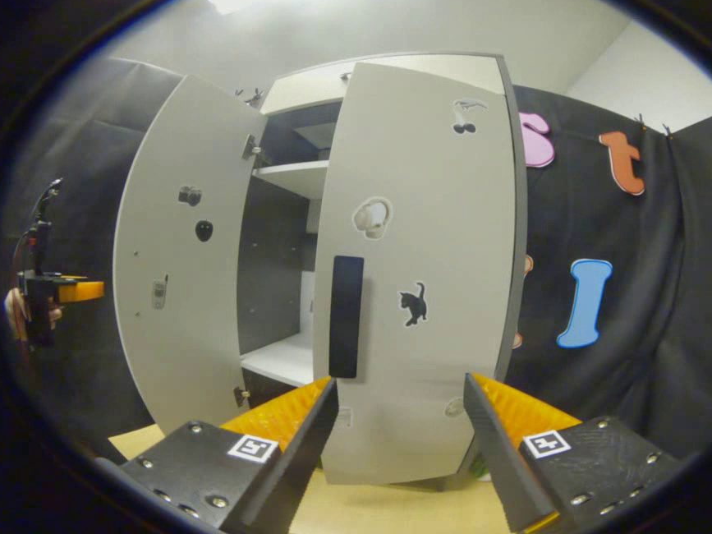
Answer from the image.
Query: Give me the range from the camera to the white cabinet located at x=298, y=93. No need to be exact.
Result: 440 millimeters
Query: Give me the range from the camera to the point at x=580, y=361. No need to be exact.
Result: 545 millimeters
Query: Compute the norm of the vector from the point at x=580, y=361 to the white cabinet located at x=298, y=93. No need to be exact.
Result: 1125 millimeters
Query: how far is the point at x=548, y=358 from the point at x=239, y=379 in real life
No need to be exact.
Result: 832 millimeters
